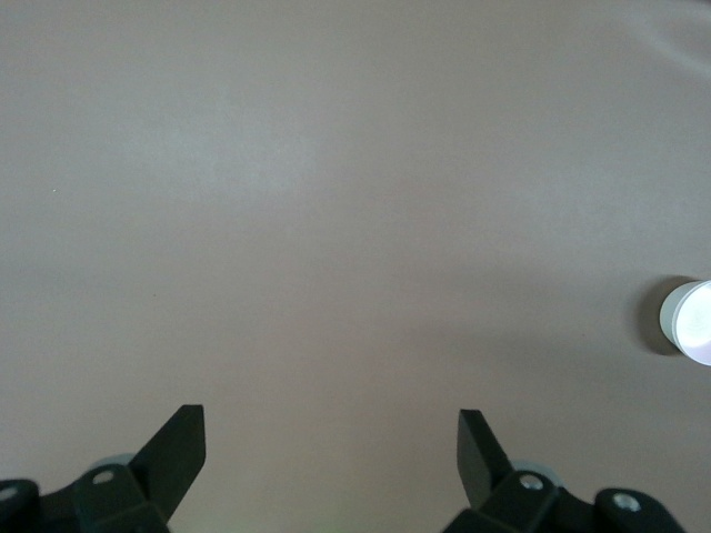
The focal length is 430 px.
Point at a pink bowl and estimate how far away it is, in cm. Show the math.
Location: (690, 322)
Endpoints: (684, 283), (684, 354)
Size in pixels = 354 - 283 = 71 px
Real size ≈ 9.8 cm
Distance from the camera = focal length · real size / size in pixels = 430 · 9.8 / 71 = 59.4 cm
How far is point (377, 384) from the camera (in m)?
0.642
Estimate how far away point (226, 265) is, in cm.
62.8
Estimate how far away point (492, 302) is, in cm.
62.4
